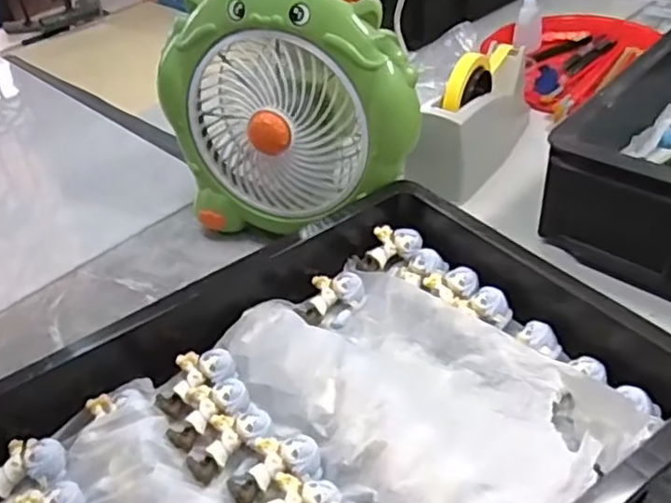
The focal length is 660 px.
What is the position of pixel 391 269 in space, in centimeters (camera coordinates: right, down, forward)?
(4.9, 1.5, 58.6)

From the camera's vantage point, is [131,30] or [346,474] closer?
[346,474]

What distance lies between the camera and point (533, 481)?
408mm

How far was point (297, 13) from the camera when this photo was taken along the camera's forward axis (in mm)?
529

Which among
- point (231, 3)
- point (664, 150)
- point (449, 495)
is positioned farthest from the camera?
point (664, 150)

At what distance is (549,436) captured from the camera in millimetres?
437

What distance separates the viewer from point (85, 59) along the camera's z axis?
42.09 inches

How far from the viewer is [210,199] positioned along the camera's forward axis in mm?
678

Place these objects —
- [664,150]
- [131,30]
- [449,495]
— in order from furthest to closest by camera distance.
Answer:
[131,30] → [664,150] → [449,495]

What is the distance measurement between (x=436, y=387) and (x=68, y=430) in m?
0.271

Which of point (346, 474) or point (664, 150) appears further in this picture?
point (664, 150)

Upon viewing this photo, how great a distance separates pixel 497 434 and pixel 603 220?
254 millimetres

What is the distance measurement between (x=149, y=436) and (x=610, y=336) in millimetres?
339

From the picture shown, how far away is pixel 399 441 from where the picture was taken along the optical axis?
1.400 ft

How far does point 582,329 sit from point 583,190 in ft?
0.465

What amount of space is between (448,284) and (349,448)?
171 mm

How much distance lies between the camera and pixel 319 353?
0.497 m

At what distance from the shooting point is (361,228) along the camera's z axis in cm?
59.4

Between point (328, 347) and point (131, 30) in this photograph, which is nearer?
point (328, 347)

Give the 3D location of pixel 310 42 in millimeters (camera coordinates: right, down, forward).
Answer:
(-21, -173, 543)

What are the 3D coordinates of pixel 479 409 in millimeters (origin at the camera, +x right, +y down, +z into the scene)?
(99, 109, 466)

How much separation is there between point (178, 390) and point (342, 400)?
0.409 feet

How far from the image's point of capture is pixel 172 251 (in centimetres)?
70.7
